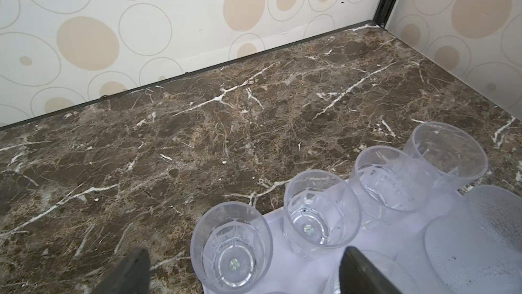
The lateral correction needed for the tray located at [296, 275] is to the right.
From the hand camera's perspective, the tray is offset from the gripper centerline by 206 millimeters down.
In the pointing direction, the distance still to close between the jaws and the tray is 130 millimeters.
